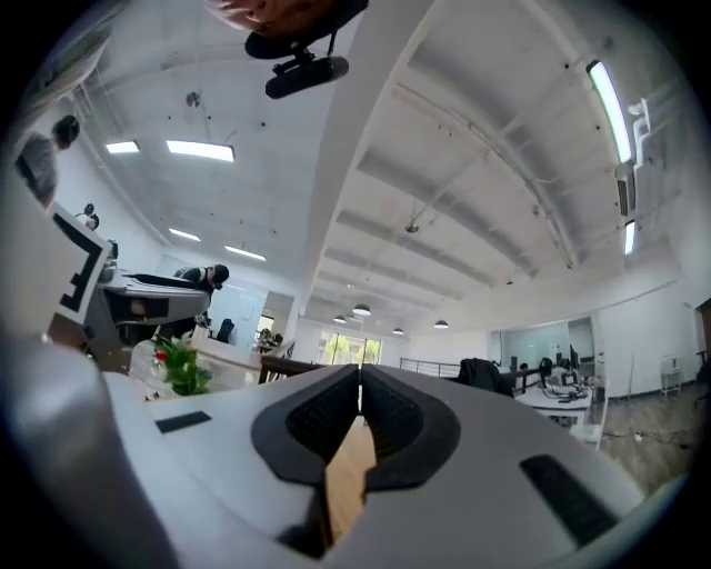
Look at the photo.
### Is the spot at 242,342 nearer to the camera than the spot at 510,245, or the other way round?
spot at 510,245

### Check: the spot at 509,219 nearer than 1 m to camera?
nope

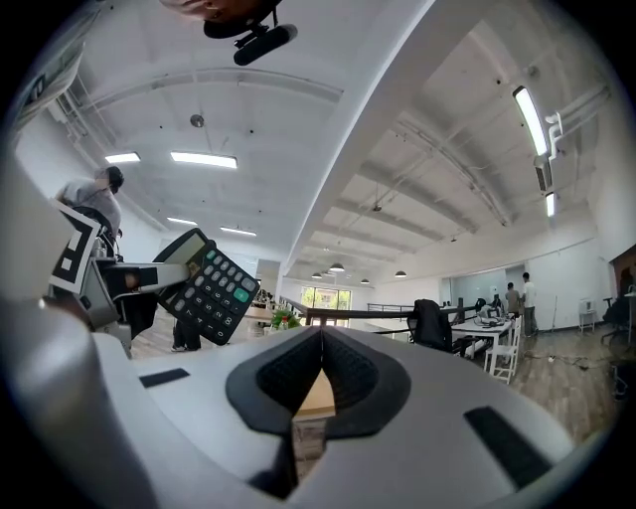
### Is the spot at 280,183 nearer to the camera than the spot at 388,134, or the other way round?
spot at 388,134

### Check: the spot at 319,214 nearer than 1 m to camera?
nope

